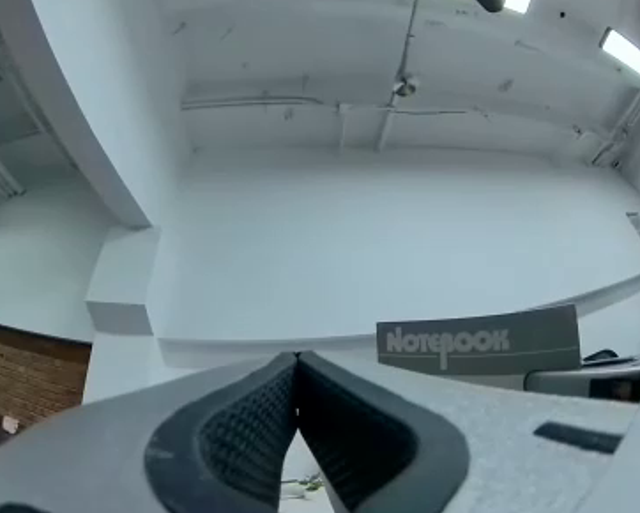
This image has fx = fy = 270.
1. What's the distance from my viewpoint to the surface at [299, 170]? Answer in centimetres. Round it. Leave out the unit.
209
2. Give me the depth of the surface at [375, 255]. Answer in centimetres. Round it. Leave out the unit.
175
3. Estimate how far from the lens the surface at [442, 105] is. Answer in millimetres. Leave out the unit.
2000
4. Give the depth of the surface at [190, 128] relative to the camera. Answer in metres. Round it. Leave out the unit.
1.94
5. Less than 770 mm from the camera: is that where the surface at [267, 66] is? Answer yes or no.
no
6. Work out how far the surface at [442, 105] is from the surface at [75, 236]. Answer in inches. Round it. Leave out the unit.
129
